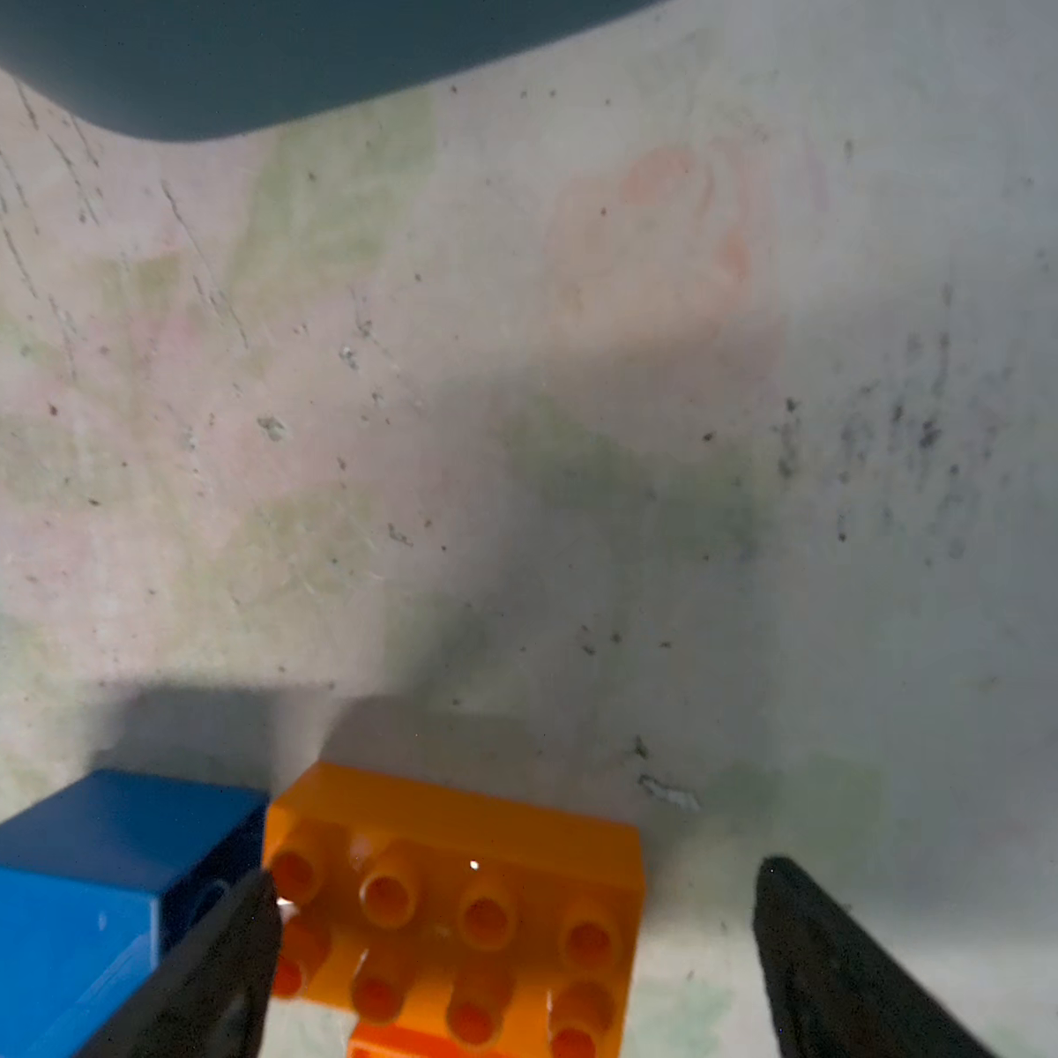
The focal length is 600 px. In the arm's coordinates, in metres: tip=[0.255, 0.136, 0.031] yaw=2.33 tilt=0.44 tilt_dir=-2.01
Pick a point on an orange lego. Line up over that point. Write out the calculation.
Orange lego: at (457, 907)
Going straight down, the gripper lands at: (506, 892)
Offset right in the picture: about -0.007 m
Offset up in the picture: about -0.002 m
Picture right, in the arm's axes = (cos(yaw), sin(yaw)) = (cos(2.33), sin(2.33)) = (-0.688, 0.725)
Picture up, in the arm's axes = (-sin(yaw), cos(yaw)) = (-0.725, -0.688)
Move = offset right * picture right + offset up * picture up = -0.007 * (-0.688, 0.725) + (-0.002) * (-0.725, -0.688) = (0.006, -0.004) m
Target = tip + move = (0.255, 0.136) + (0.006, -0.004) = (0.261, 0.132) m
Length of the move = sqrt(0.006^2 + (-0.004)^2) = 0.007 m
Already lined up (within 0.02 m)? 0.007 < 0.02, so yes
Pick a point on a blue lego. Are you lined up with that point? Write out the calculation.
Blue lego: at (82, 897)
Going straight down, the gripper lands at: (506, 892)
Offset right in the picture: about -0.066 m
Offset up in the picture: about 0.000 m
Picture right, in the arm's axes = (cos(yaw), sin(yaw)) = (cos(2.33), sin(2.33)) = (-0.688, 0.725)
Picture up, in the arm's axes = (-sin(yaw), cos(yaw)) = (-0.725, -0.688)
Move = offset right * picture right + offset up * picture up = -0.066 * (-0.688, 0.725) + 0.000 * (-0.725, -0.688) = (0.045, -0.048) m
Target = tip + move = (0.255, 0.136) + (0.045, -0.048) = (0.300, 0.088) m
Length of the move = sqrt(0.045^2 + (-0.048)^2) = 0.066 m
Lined up (within 0.02 m)? 0.066 >= 0.02, so no
